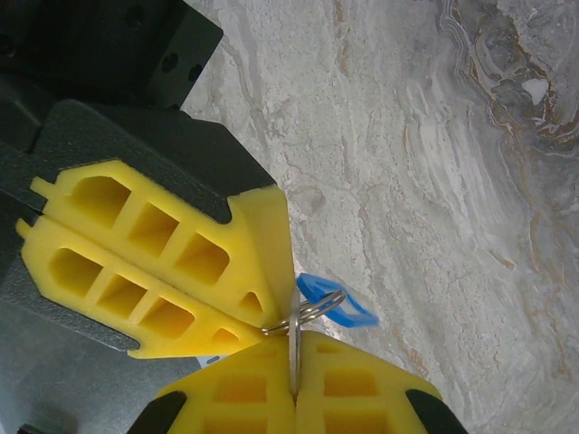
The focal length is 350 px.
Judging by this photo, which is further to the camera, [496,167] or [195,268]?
[496,167]

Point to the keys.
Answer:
[335,303]

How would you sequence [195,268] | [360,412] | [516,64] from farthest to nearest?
1. [516,64]
2. [195,268]
3. [360,412]

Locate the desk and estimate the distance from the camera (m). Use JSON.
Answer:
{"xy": [434, 181], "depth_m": 0.323}

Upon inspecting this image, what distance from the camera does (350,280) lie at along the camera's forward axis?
0.347 meters

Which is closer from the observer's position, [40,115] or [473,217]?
[40,115]

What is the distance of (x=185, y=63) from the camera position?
11.2 centimetres

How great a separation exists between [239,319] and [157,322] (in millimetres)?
21

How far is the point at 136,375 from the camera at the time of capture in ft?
1.396

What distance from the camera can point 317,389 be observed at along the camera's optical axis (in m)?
0.065

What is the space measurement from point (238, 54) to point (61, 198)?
1.148 feet

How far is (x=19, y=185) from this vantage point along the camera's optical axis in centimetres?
7.1

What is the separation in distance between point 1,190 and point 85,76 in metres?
0.036

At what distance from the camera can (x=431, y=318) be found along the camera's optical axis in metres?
0.326

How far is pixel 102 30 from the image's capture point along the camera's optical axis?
0.086 m

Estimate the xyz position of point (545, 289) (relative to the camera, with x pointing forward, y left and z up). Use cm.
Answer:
(29.9, -21.8, -6.2)

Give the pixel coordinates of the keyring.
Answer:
[312,310]

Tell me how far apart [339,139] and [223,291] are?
28.9 centimetres

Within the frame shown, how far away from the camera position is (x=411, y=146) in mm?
328

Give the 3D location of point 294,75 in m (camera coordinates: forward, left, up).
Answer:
(0.360, -0.004, 0.145)
